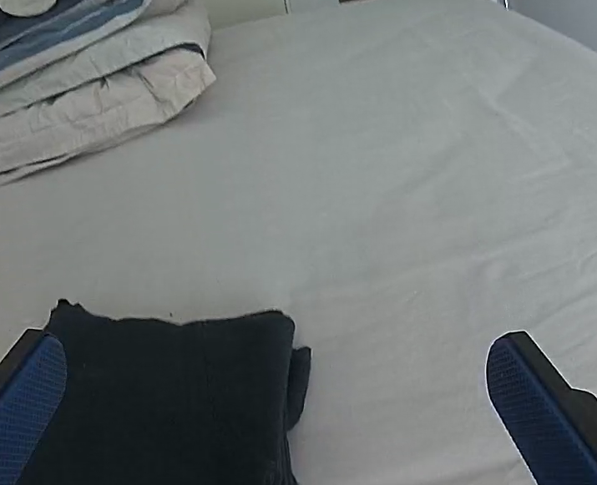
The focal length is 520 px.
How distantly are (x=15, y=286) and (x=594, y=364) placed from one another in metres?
0.62

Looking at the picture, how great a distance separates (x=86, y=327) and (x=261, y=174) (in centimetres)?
33.1

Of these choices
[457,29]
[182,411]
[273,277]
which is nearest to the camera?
[182,411]

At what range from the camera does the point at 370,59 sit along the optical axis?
3.266 feet

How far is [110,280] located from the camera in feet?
1.80

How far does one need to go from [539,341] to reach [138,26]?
86.1 cm

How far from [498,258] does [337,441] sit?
9.04 inches

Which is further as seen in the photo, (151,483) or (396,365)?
(396,365)

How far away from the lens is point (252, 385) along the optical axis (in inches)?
13.54

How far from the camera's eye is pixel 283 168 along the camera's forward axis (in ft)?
2.23

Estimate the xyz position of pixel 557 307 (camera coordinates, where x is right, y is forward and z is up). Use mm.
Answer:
(214, 384, -58)

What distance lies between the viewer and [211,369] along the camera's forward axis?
368 millimetres

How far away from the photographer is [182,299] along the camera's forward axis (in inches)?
19.74

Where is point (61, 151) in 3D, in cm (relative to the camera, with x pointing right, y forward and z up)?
(-43.9, 86.7, 16.3)

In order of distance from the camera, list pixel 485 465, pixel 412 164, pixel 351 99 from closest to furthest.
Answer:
pixel 485 465 < pixel 412 164 < pixel 351 99

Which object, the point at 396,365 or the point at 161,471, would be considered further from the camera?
the point at 396,365

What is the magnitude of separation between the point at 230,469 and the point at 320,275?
0.23 metres

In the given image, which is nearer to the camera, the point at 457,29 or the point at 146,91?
the point at 146,91

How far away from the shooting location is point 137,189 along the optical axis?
71.6cm

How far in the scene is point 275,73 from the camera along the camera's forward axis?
3.406 ft

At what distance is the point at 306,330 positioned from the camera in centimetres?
43.4

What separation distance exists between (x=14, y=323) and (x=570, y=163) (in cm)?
67.0

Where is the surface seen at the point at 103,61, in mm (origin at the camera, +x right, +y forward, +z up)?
(-365, 866, 335)
